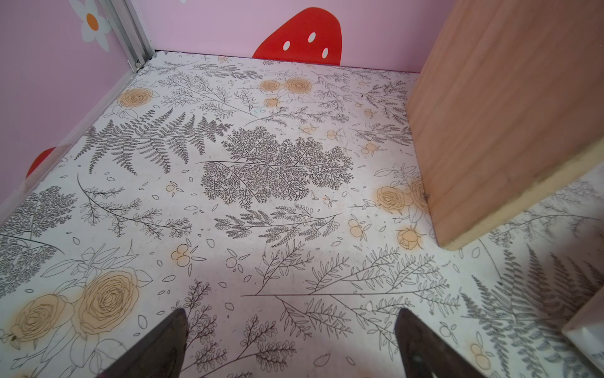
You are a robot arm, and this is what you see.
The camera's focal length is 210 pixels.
> Depth-wise, which is further back, the shelf at (490,130) or the spot at (102,149)?
spot at (102,149)
> Depth-wise, which is further back, the spot at (147,176) or the spot at (193,243)?
spot at (147,176)
> Depth-wise, which is further back, the spot at (471,101) or the spot at (95,27)?
spot at (95,27)
> Depth-wise, which is further back, the spot at (317,260) or the spot at (367,344)?
spot at (317,260)
